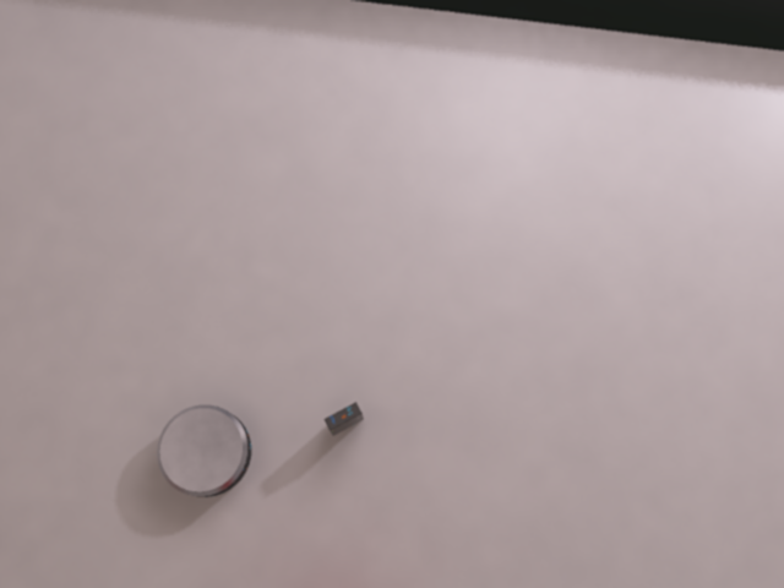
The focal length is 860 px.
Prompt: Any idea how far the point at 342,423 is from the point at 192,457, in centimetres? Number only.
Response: 14.4

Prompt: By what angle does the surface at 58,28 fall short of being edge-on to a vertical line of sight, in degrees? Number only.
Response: 90

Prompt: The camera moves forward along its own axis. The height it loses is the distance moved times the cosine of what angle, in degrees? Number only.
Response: 15

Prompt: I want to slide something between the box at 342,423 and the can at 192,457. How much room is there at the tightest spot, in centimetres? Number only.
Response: 7.5

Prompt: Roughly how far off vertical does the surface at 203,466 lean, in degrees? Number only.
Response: 90

